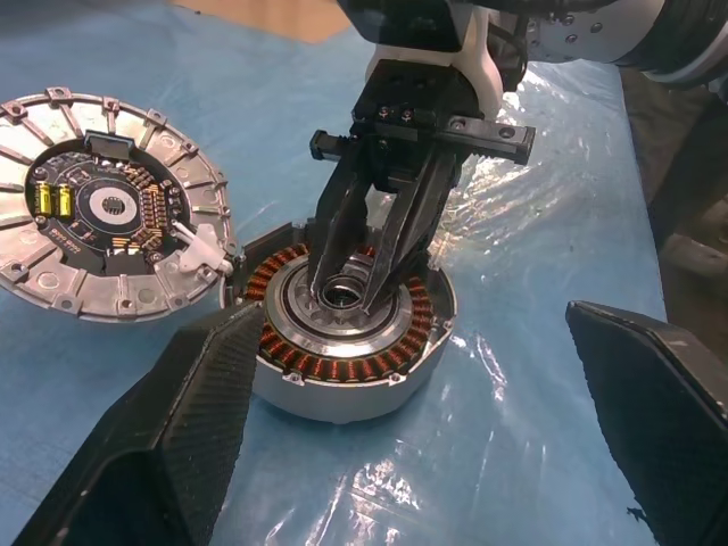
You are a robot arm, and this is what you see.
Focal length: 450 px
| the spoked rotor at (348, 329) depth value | 168 millimetres |
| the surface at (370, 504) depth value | 150 millimetres |
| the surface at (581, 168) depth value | 350 millimetres |
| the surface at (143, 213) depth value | 170 millimetres |
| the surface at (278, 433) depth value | 161 millimetres |
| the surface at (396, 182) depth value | 197 millimetres |
